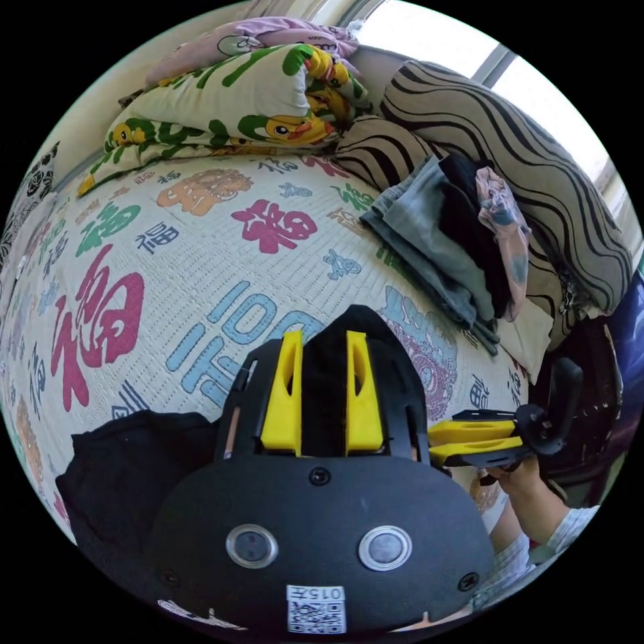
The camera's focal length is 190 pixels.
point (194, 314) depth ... 19.7 cm
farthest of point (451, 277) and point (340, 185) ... point (340, 185)
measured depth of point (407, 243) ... 32.9 cm
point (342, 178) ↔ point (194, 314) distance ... 55.8 cm
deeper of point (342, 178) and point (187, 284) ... point (342, 178)
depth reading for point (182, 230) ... 23.6 cm
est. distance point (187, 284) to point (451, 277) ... 44.6 cm
